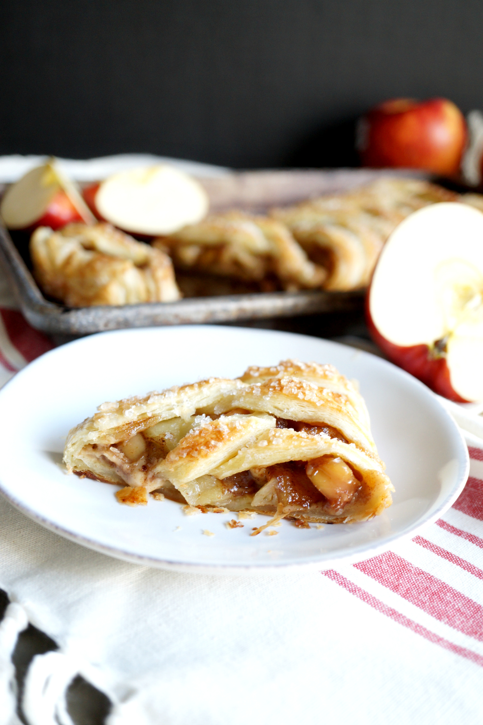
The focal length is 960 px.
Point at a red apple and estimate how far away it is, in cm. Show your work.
Location: (149, 200)
Edge pixels: (85, 198), (208, 200)
Apparent span = sqrt((208 - 85)^2 + (200 - 198)^2) = 123 px
True span: about 6.9 cm
Distance from the camera = focal length * true span / apparent span = 960 * 6.9 / 123 = 53.9 cm
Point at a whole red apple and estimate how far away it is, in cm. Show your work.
Location: (414, 135)
Edge pixels: (357, 134), (465, 137)
Apparent span = sqrt((465 - 357)^2 + (137 - 134)^2) = 108 px
True span: about 7.9 cm
Distance from the camera = focal length * true span / apparent span = 960 * 7.9 / 108 = 70.2 cm
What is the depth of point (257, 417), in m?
0.350
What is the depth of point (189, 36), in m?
0.723
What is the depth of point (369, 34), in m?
0.790
